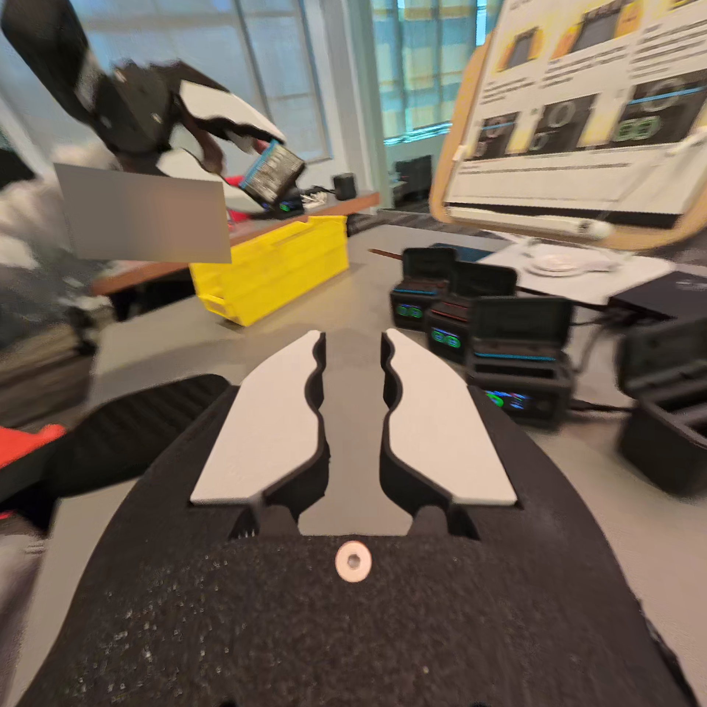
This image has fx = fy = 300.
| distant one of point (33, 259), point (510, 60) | Point (510, 60) |
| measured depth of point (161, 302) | 77.7 centimeters |
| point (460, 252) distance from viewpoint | 58.8 centimeters |
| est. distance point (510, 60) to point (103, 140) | 46.4 centimeters |
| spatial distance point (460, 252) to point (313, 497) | 60.7 centimeters |
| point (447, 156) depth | 46.1 centimeters |
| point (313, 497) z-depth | 7.5 centimeters |
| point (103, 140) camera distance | 25.6 centimeters |
